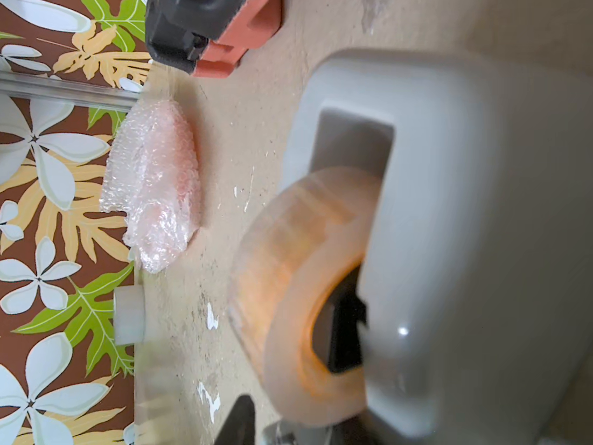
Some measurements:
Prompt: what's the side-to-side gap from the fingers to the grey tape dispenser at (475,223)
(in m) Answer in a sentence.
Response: The left/right displacement of the grey tape dispenser at (475,223) relative to the tool tip is 0.025 m right.

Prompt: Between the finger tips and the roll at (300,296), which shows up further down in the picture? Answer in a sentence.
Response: In the picture, the finger tips appear further down.

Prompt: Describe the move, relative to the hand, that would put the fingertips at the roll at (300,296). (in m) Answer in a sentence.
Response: The gripper-frame move from the fingertips to the roll at (300,296) is 0.001 m right, 0.048 m up and 0.013 m back.

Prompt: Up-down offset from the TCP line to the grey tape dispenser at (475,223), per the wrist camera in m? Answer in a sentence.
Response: In the end effector's frame, the grey tape dispenser at (475,223)'s up/down displacement from the approach line is 0.064 m up.

